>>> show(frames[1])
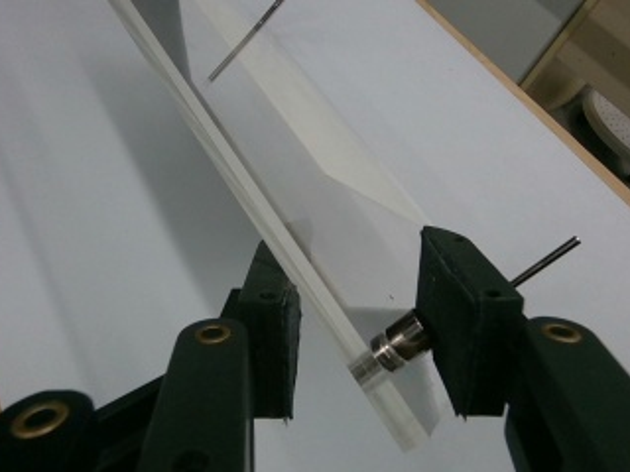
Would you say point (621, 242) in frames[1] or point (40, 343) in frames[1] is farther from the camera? point (621, 242) in frames[1]
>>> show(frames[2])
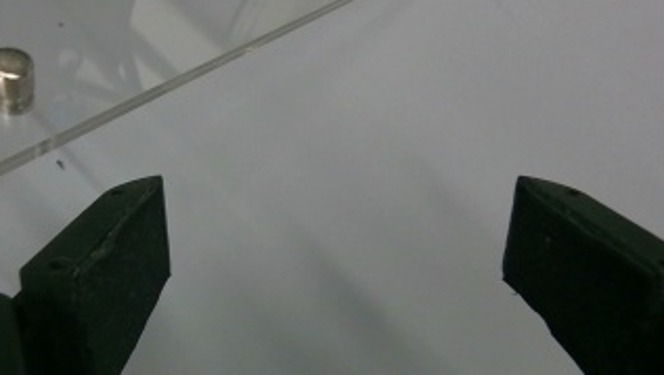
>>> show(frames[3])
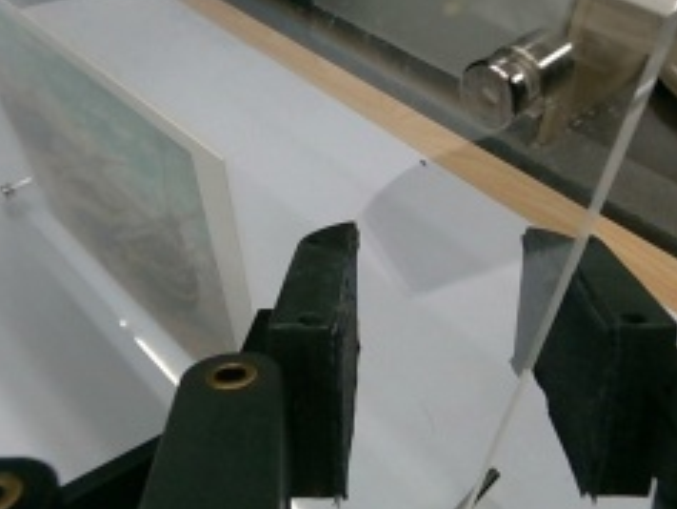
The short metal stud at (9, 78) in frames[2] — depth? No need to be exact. ~12 cm
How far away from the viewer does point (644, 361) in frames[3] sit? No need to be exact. ~7 cm
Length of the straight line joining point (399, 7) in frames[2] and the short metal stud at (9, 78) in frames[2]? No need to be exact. ~15 cm
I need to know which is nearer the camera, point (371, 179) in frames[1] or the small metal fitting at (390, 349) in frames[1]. the small metal fitting at (390, 349) in frames[1]
